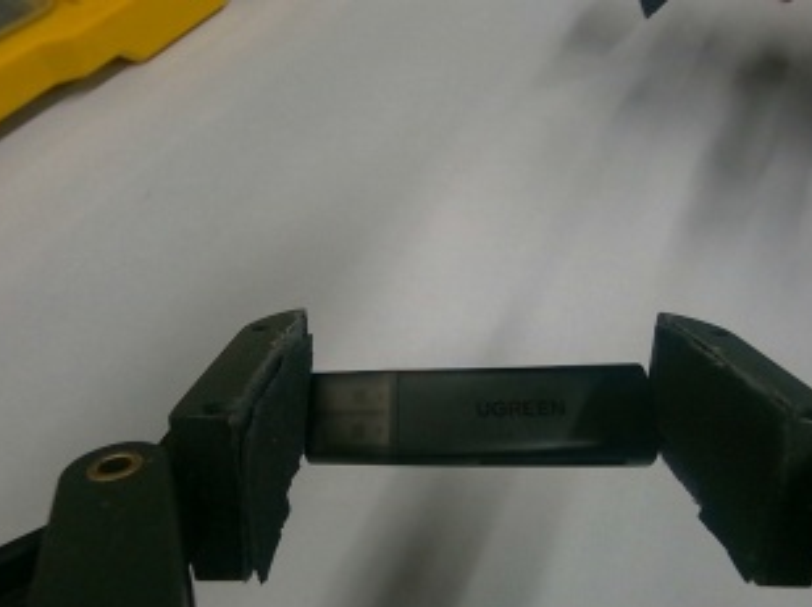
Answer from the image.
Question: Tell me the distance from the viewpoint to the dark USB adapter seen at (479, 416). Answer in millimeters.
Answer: Depth: 89 millimeters.

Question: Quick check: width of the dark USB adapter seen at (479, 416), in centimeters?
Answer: About 1.5 centimeters.

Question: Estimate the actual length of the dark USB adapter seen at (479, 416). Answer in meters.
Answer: I make the dark USB adapter seen at (479, 416) about 0.054 meters.

